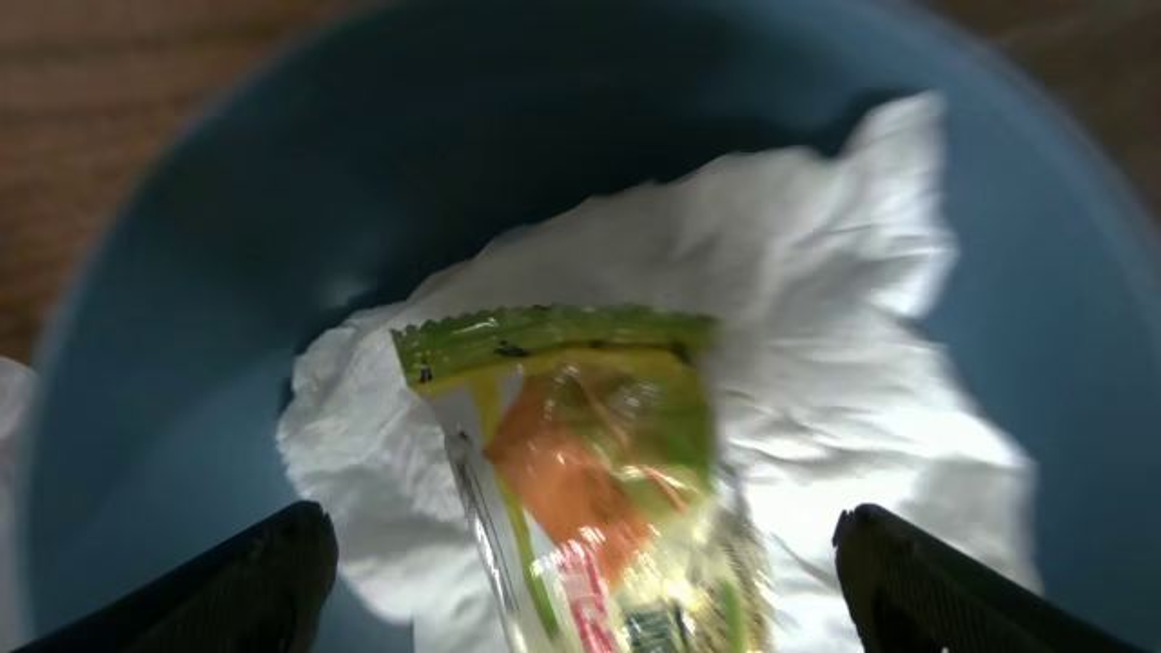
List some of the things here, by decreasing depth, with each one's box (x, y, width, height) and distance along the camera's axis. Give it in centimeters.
- crumpled white tissue: [278, 96, 758, 557]; 11.3 cm
- green snack packet: [394, 307, 379, 346]; 11.3 cm
- blue bowl: [22, 0, 1139, 646]; 10.6 cm

